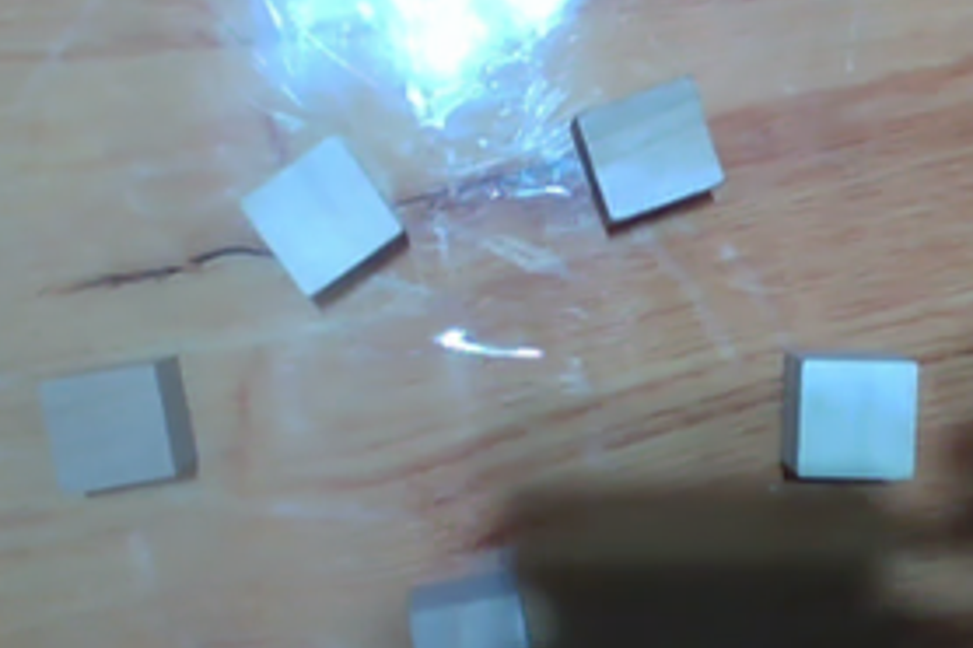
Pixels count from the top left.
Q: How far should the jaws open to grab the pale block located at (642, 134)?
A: 31 mm.
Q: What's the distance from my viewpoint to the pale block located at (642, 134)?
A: 390 mm.
